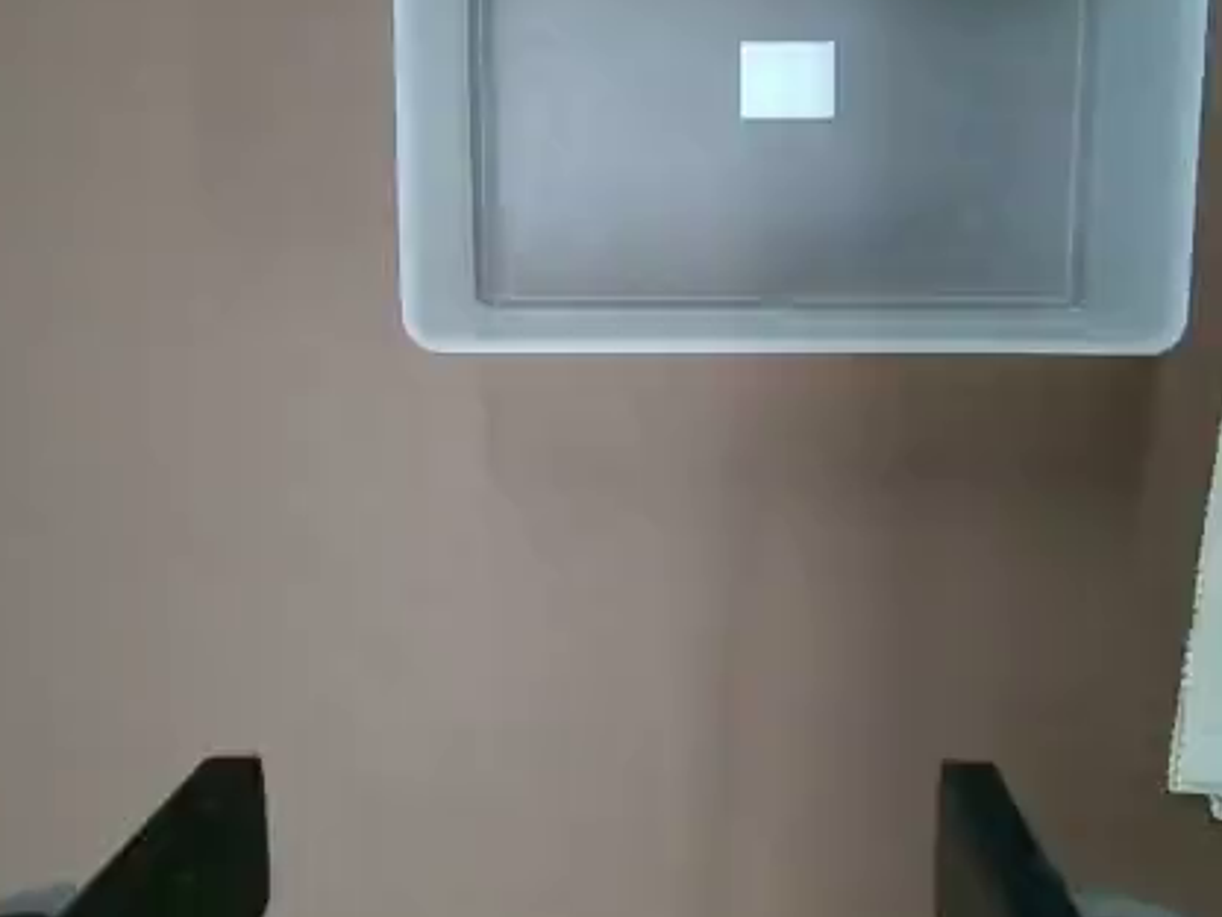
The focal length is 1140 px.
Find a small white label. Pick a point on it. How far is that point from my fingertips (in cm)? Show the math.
Where the fingertips would meet: at (608, 780), depth ≈ 15.6 cm
Small white label: at (785, 72), depth ≈ 55.4 cm
Ahead = object depth − fingertip depth = 55.4 − 15.6 = 39.8 cm
Right of the fingertips ≈ 6.5 cm
Down from the fingertips ≈ -21.5 cm
Straight-line distance = √(ahead² + right² + down²) = √(39.8² + 6.5² + (-21.5)²) = 45.7 cm
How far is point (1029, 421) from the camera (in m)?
0.574
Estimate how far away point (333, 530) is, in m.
0.587
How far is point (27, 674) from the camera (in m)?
0.601
